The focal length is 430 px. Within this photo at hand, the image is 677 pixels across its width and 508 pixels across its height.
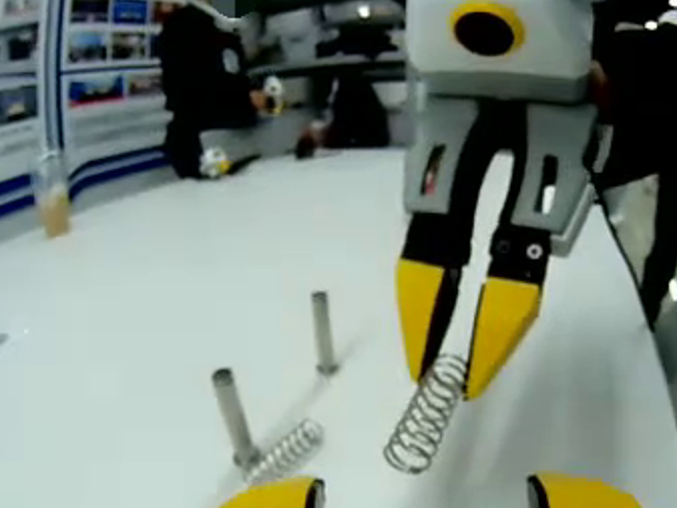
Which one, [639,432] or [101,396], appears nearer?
[639,432]

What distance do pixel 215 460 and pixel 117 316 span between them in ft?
0.812

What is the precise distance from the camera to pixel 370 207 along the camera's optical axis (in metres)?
0.749

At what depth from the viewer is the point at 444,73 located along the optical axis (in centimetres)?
16.4

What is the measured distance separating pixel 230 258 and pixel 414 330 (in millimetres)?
414

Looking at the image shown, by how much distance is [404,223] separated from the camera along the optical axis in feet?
2.105

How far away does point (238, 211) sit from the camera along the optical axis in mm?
785

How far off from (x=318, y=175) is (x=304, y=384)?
922 millimetres

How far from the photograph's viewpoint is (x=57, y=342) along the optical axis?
0.348 metres

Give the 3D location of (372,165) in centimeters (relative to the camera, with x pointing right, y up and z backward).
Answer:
(10.0, 27.2, -129.3)

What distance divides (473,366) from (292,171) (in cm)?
115.8

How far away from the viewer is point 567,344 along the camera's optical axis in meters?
0.294

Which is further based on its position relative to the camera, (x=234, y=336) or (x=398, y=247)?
(x=398, y=247)

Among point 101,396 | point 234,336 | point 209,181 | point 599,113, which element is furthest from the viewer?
point 209,181

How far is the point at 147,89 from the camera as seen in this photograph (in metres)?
2.268

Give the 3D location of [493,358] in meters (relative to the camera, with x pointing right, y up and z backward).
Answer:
(0.055, -0.038, -0.143)

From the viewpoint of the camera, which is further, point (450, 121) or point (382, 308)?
point (382, 308)

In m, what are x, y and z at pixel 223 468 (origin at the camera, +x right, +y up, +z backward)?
(-0.067, -0.114, -0.207)

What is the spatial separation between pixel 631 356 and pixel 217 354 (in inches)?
12.77

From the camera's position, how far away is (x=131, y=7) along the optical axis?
1991mm

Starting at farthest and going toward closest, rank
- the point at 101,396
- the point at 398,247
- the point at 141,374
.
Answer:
the point at 398,247
the point at 141,374
the point at 101,396

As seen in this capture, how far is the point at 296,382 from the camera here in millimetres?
282

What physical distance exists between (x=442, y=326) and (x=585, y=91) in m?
0.115
